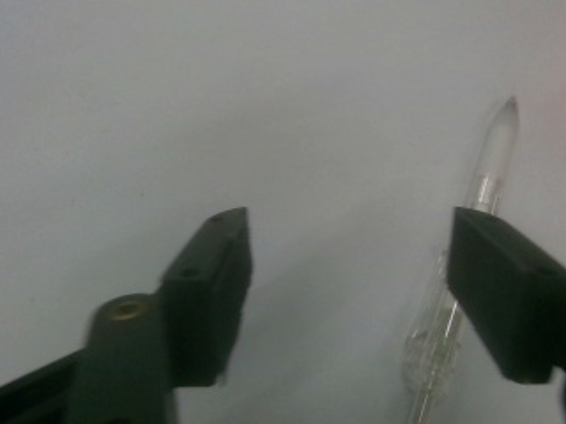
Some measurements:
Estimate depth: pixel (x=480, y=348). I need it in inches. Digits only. 4.9
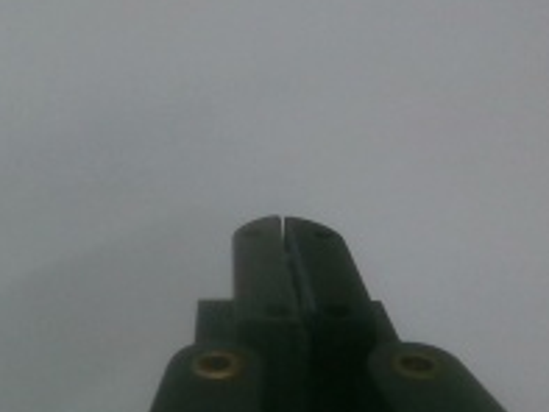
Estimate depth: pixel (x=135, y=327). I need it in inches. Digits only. 6.0
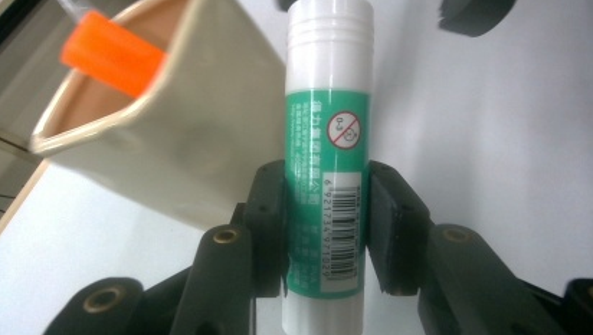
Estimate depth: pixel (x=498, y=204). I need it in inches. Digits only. 5.3
